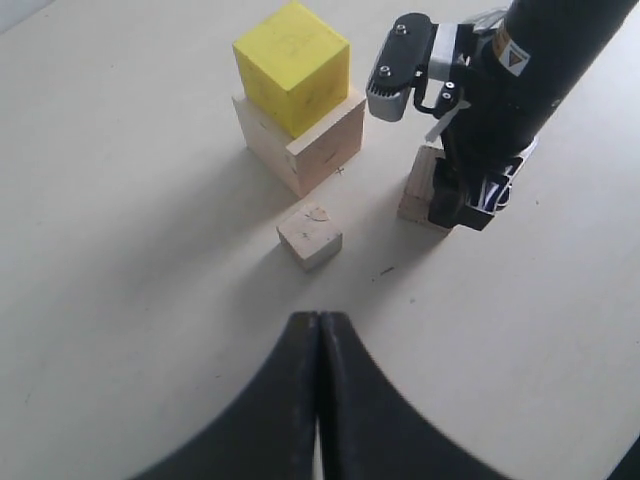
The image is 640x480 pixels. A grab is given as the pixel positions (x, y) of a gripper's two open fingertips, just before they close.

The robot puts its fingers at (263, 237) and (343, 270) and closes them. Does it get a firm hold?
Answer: Yes

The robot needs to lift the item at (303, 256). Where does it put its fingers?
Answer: [[281, 263], [339, 221]]

